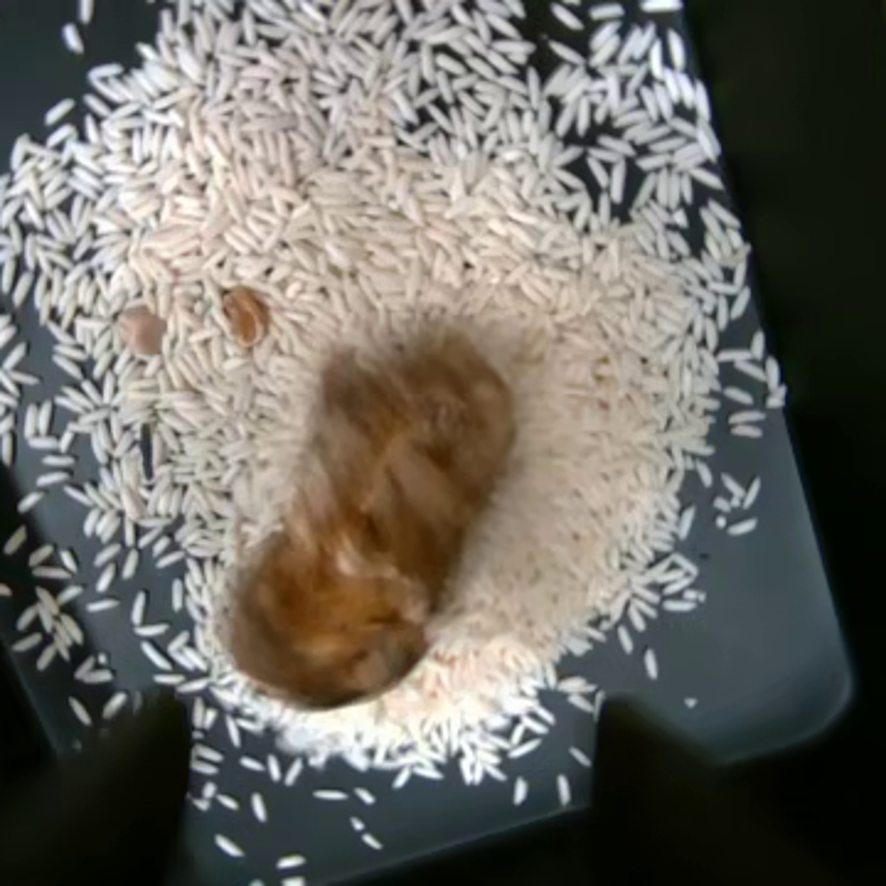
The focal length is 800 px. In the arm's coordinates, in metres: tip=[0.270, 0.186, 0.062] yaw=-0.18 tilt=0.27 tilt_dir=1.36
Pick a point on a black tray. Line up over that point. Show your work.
Black tray: pixel (838, 212)
Where the gripper would land: (386, 590)
Error right in the picture ≈ 0.072 m
Error up in the picture ≈ 0.065 m
Picture right, in the arm's axes = (cos(yaw), sin(yaw)) = (cos(-0.18), sin(-0.18)) = (0.984, -0.179)
Picture up, in the arm's axes = (-sin(yaw), cos(yaw)) = (0.179, 0.984)
Move = error right · picture right + error up · picture up = 0.072 · (0.984, -0.179) + 0.065 · (0.179, 0.984) = (0.082, 0.051) m
Goal = tip + move = (0.270, 0.186) + (0.082, 0.051) = (0.352, 0.237) m
Distance to move = √(0.082² + 0.051²) = 0.097 m
Lined up to begin with (within 0.02 m)? 0.097 ≥ 0.02, so no
